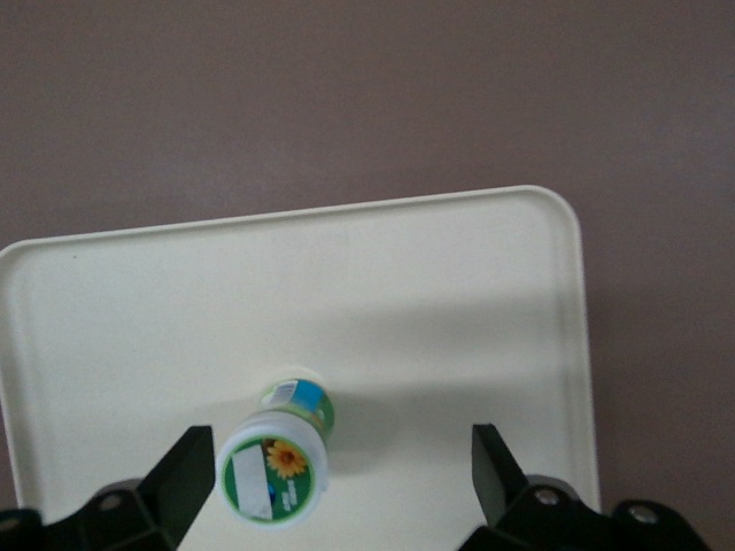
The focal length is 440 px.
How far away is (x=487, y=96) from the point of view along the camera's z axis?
28.6cm

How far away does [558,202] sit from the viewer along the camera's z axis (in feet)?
0.93

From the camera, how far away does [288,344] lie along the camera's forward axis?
29.4 centimetres

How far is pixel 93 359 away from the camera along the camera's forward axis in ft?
0.97

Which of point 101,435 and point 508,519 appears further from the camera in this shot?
point 101,435

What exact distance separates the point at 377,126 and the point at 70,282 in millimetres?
228

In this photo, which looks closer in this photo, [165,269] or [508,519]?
[508,519]

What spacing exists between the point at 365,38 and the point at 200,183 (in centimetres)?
14.3

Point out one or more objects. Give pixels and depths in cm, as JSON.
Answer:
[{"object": "cream rectangular plastic tray", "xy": [435, 299], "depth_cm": 29.2}, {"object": "small white green-lidded gum bottle", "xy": [279, 459], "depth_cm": 21.3}]

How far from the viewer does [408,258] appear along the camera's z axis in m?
0.29

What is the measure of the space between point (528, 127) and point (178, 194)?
0.23 metres

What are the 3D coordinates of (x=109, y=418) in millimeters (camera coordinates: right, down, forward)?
(-178, 97, 297)

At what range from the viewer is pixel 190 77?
286 mm

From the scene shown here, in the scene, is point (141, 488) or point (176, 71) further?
point (176, 71)

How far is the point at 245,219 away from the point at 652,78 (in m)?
0.28

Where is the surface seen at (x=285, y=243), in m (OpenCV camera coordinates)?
(-0.057, -0.021, 0.290)

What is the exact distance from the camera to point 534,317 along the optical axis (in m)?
0.29

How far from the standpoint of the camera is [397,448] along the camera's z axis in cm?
29.8
